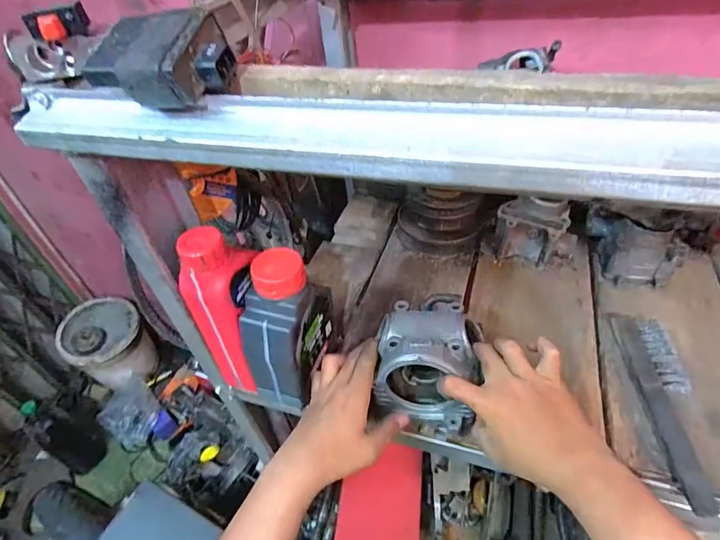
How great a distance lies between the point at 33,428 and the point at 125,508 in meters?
0.68

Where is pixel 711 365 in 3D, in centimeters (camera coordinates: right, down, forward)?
(44.3, 12.0, 53.3)

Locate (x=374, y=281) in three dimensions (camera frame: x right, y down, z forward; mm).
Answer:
(24, 18, 671)

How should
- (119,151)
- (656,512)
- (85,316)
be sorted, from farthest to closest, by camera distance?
(85,316), (656,512), (119,151)

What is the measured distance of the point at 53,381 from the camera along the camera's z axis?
71.31 inches

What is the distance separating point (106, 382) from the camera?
1600mm

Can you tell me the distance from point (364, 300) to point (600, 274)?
0.37 metres

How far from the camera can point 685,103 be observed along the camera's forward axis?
206 mm

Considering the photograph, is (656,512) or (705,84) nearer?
(705,84)

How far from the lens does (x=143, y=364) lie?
168.6 cm

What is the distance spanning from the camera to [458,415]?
0.47 meters

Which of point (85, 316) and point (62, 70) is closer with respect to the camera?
point (62, 70)

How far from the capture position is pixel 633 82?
21.6 centimetres

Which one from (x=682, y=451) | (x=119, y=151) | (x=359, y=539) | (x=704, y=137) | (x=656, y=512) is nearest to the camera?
(x=704, y=137)

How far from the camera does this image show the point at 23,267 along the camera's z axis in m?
1.56

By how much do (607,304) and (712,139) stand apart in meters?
0.48

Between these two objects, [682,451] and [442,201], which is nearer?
[682,451]

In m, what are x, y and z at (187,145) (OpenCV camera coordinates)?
(-0.109, -0.079, 0.268)

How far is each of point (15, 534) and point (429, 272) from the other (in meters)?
1.66

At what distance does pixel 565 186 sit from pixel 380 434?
0.32 metres

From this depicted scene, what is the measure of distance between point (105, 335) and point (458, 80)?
1701 millimetres

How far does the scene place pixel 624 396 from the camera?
0.50 m

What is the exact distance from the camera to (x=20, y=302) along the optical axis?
5.190 ft
